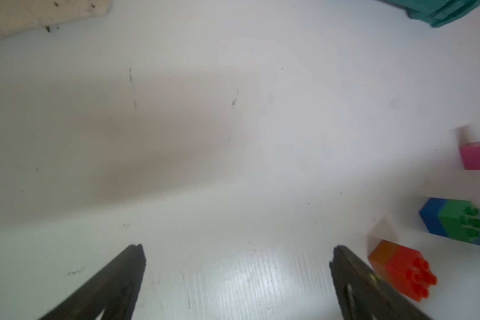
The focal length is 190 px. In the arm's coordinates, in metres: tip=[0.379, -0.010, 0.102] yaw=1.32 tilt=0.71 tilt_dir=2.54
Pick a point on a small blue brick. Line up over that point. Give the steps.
Small blue brick: at (430, 210)
Going straight down, the gripper lands at: (210, 223)
Offset right in the picture: about 0.275 m
Offset up in the picture: about 0.001 m
Picture right, in the arm's axes = (cos(yaw), sin(yaw)) = (cos(1.32), sin(1.32)) = (0.248, 0.969)
Picture up, in the arm's axes = (-sin(yaw), cos(yaw)) = (-0.969, 0.248)
Move = offset right * picture right + offset up * picture up = 0.275 * (0.248, 0.969) + 0.001 * (-0.969, 0.248) = (0.067, 0.267) m
Target = tip + move = (0.379, -0.010) + (0.067, 0.267) = (0.446, 0.257) m
Distance to move = sqrt(0.067^2 + 0.267^2) = 0.275 m
Lined up to begin with (within 0.02 m)? 0.275 >= 0.02, so no
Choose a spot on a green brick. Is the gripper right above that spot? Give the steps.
Green brick: at (461, 222)
Going straight down, the gripper lands at: (210, 223)
Offset right in the picture: about 0.276 m
Offset up in the picture: about -0.008 m
Picture right, in the arm's axes = (cos(yaw), sin(yaw)) = (cos(1.32), sin(1.32)) = (0.248, 0.969)
Picture up, in the arm's axes = (-sin(yaw), cos(yaw)) = (-0.969, 0.248)
Move = offset right * picture right + offset up * picture up = 0.276 * (0.248, 0.969) + (-0.008) * (-0.969, 0.248) = (0.076, 0.265) m
Target = tip + move = (0.379, -0.010) + (0.076, 0.265) = (0.455, 0.255) m
Distance to move = sqrt(0.076^2 + 0.265^2) = 0.276 m
Lined up (within 0.02 m)? 0.276 >= 0.02, so no
